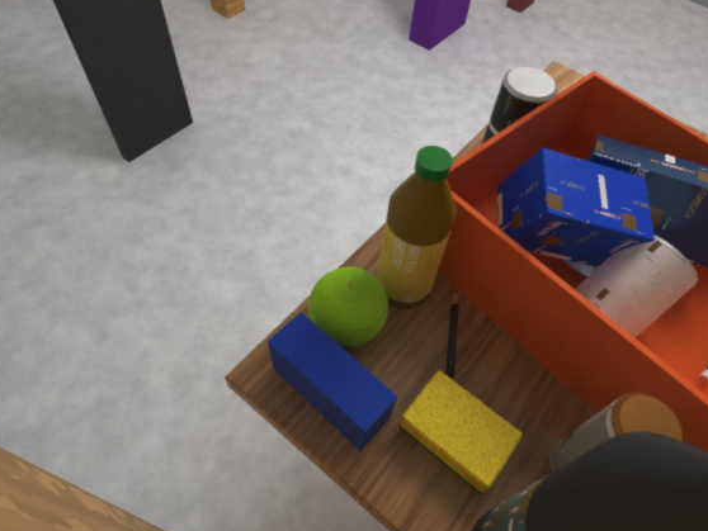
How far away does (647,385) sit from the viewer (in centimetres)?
43.4

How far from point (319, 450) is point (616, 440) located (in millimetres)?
288

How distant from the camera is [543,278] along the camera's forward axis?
1.517ft

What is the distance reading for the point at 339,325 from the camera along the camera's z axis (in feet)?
1.594

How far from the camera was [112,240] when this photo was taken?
4.850 feet

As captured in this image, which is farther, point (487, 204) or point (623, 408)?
point (487, 204)

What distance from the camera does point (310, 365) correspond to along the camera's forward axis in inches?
17.97

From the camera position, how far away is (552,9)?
2.315 meters

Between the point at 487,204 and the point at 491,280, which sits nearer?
the point at 491,280

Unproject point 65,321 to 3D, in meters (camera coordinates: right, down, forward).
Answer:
(-0.740, 0.143, 1.331)

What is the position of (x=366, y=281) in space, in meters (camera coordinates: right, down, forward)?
(0.012, 0.016, 0.499)

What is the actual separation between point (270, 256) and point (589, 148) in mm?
972

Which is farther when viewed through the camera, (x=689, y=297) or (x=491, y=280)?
(x=689, y=297)

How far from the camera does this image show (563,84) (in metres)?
0.813

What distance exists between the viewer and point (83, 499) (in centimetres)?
40.6

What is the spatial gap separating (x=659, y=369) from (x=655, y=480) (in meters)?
0.229

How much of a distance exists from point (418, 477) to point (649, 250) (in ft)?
1.016
